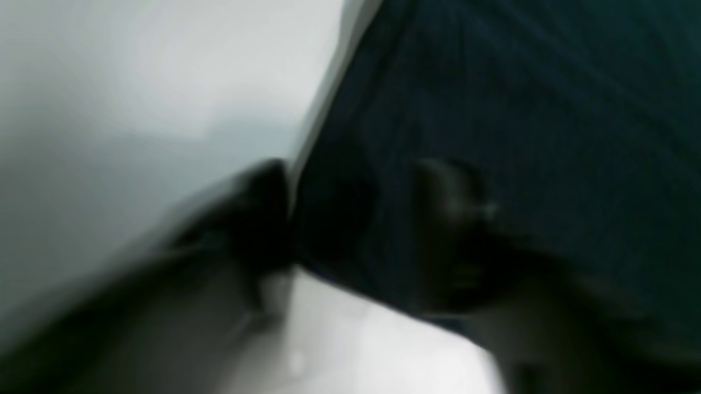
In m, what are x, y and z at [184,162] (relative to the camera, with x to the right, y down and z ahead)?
(-0.052, -0.011, 0.115)

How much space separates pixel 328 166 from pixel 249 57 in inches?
1.85

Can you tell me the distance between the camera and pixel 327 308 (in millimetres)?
120

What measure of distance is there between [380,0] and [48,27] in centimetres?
11.0

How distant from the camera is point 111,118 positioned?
0.11 metres

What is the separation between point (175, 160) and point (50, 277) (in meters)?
0.04

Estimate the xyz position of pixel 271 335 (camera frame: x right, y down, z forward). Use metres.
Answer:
(-0.025, 0.043, 0.116)

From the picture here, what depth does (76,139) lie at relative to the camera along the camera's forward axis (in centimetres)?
10.8

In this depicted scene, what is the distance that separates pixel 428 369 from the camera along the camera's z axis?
0.426 ft

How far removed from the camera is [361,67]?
131mm

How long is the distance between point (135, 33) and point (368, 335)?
124 mm

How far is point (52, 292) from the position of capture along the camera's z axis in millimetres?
102

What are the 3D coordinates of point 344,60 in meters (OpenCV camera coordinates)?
(-0.002, -0.050, 0.132)

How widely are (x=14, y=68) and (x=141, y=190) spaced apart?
0.05 meters

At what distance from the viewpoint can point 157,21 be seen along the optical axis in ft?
0.39

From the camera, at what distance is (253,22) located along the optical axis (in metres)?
0.13

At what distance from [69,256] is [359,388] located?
0.315 feet

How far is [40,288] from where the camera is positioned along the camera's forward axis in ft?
0.33
